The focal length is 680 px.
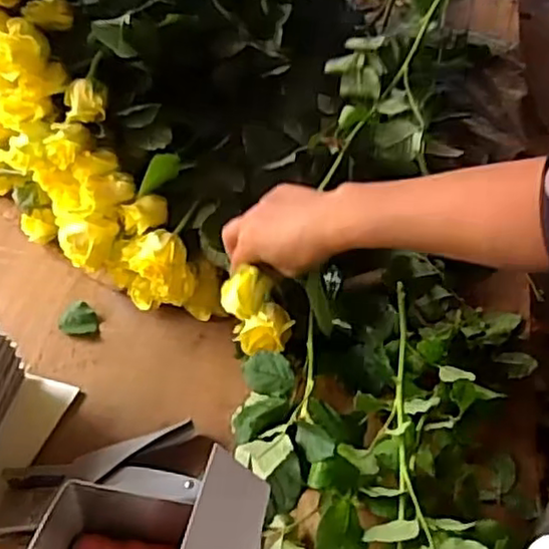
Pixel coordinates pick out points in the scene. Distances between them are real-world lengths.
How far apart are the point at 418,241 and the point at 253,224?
0.434ft

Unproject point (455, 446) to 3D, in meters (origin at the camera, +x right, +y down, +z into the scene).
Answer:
(0.135, 0.126, 0.505)

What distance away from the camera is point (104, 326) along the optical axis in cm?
65.0

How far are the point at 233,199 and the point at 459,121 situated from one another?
13.94 inches

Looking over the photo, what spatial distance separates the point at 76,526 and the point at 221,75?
427 mm

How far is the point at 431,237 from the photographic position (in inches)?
18.49

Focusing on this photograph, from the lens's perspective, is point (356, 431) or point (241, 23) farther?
point (241, 23)

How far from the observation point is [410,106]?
1.875 ft

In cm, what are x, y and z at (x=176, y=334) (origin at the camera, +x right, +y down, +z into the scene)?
(-8.8, 5.3, 63.3)

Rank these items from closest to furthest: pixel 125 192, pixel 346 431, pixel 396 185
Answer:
pixel 396 185 < pixel 346 431 < pixel 125 192

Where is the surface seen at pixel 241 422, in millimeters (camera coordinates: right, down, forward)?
(-25, 115, 547)

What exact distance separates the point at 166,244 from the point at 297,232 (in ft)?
0.434

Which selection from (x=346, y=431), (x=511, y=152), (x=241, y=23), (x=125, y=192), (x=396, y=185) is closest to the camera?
(x=396, y=185)

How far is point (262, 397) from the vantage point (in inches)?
22.47

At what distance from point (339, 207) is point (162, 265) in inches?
6.67

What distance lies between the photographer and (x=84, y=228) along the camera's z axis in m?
0.604

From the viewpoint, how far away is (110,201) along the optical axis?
60.8 cm

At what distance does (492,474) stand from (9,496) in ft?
1.192

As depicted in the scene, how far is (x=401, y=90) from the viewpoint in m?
0.589

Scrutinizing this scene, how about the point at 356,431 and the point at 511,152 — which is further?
the point at 511,152

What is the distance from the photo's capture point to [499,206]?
43.0cm

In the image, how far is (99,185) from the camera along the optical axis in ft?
1.994
